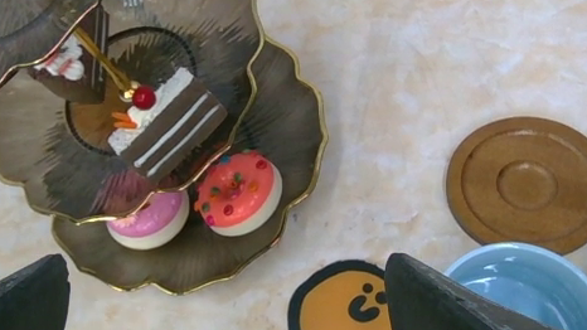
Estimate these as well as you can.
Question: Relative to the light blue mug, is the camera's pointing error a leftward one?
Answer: yes

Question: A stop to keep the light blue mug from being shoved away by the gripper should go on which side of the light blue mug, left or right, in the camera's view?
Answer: right

